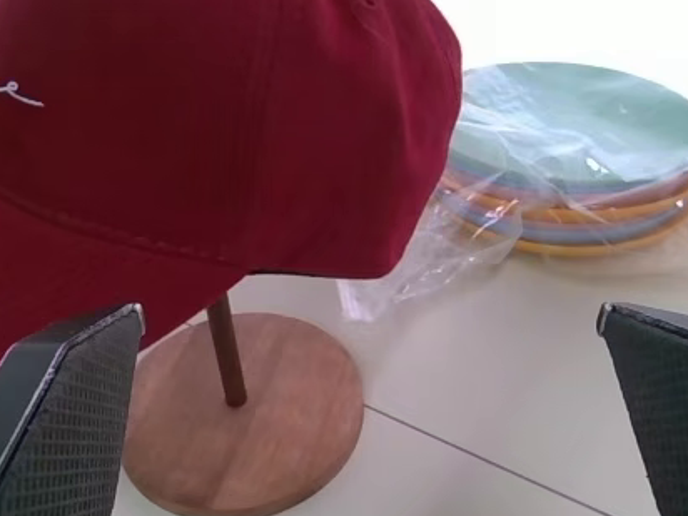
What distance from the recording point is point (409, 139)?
0.647 ft

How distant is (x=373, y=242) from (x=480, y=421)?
0.199m

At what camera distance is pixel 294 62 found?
0.584ft

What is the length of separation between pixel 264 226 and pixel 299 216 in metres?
0.011

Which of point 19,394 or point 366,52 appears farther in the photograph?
point 366,52

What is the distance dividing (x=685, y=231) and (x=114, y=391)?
0.465m

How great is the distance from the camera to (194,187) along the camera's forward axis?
17.8 cm

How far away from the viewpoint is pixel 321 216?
0.191 meters

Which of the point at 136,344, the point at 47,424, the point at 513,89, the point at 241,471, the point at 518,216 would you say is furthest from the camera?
the point at 513,89

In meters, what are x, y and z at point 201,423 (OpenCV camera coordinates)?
(-0.078, 0.090, 0.352)

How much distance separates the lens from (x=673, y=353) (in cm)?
8.8

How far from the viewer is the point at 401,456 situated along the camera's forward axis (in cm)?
34.5

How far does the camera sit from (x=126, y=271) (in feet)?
0.586

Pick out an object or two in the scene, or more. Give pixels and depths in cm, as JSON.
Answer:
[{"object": "stand", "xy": [236, 409], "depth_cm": 36.0}]

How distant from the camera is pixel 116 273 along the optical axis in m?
0.178

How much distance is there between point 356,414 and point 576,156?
0.719ft

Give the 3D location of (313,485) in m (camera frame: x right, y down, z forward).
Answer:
(-0.015, 0.113, 0.324)

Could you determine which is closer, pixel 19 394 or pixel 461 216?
pixel 19 394
